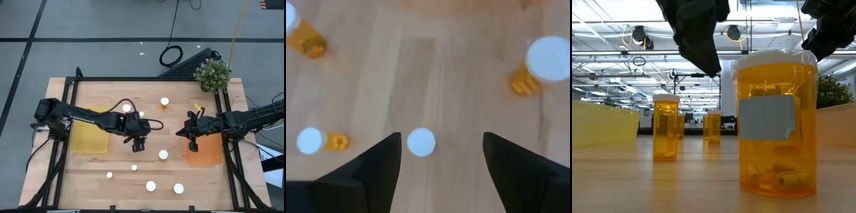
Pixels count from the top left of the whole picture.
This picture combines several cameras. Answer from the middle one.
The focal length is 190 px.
The small white-capped bottle at (420,142) has a depth from the camera of 17 cm.
